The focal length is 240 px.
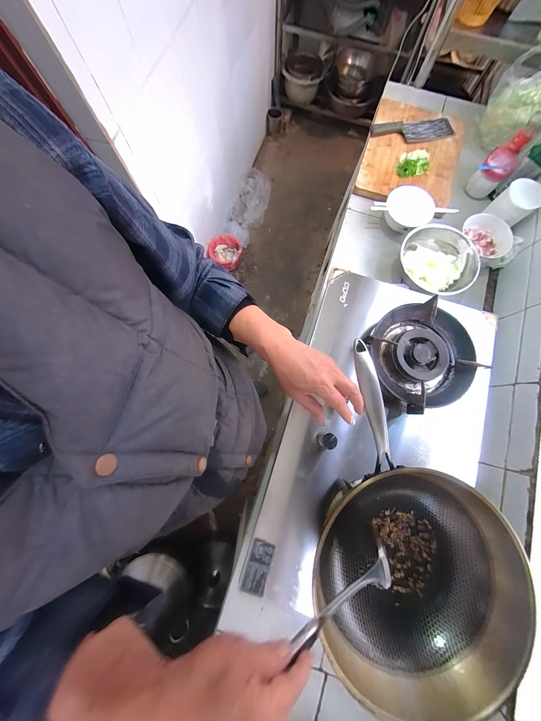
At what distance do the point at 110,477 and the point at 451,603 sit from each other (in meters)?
0.58

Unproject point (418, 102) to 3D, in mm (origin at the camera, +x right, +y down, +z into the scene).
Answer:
(502, -877, 800)

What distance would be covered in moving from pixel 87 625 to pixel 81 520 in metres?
0.20

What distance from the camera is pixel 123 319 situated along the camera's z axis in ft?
0.57

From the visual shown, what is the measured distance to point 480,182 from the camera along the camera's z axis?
28.00 inches

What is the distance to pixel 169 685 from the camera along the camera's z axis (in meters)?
0.21

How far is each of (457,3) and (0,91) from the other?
3.848ft

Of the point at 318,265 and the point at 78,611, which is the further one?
the point at 318,265

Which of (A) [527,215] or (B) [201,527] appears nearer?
(A) [527,215]

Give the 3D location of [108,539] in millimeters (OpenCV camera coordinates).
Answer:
(-131, 146, 191)

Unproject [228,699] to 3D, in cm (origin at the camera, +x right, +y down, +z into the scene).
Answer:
(-3.6, 28.9, 20.1)

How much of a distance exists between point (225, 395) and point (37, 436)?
216mm

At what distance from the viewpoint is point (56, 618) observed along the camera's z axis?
244mm

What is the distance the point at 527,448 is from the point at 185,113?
167.1 cm

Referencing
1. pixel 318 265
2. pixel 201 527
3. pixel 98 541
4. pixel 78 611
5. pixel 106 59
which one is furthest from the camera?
pixel 318 265

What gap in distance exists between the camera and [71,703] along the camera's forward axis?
209 mm

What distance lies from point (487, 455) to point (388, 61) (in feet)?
6.22

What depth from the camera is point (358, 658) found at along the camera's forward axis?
0.36 m

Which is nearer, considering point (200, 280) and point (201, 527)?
point (200, 280)

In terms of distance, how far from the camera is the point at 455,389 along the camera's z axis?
20.34 inches

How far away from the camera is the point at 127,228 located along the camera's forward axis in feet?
0.64

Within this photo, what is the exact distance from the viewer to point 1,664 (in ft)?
0.71

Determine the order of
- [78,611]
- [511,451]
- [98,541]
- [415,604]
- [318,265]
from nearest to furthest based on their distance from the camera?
[98,541]
[78,611]
[415,604]
[511,451]
[318,265]
